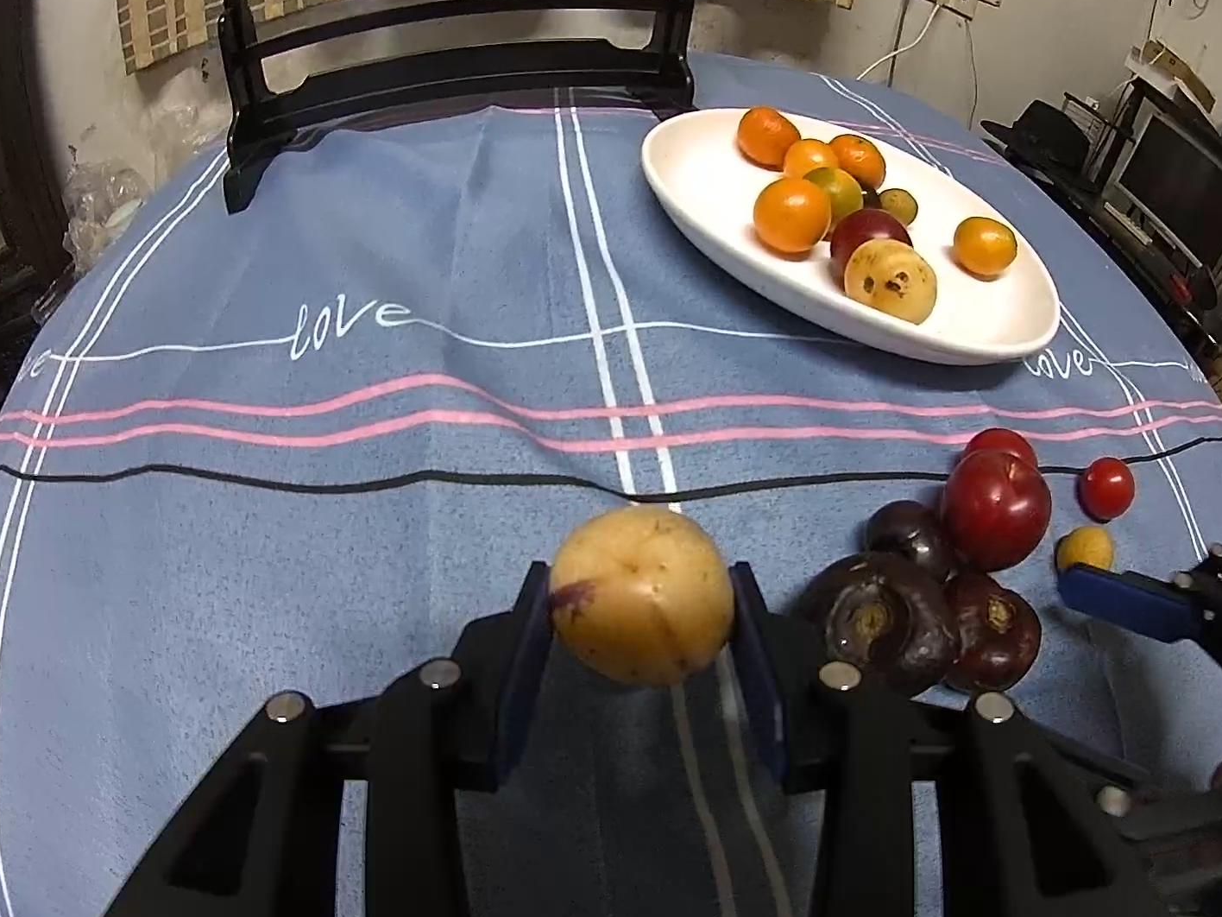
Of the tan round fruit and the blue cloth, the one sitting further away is the blue cloth.
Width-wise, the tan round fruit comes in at 3.7 centimeters.
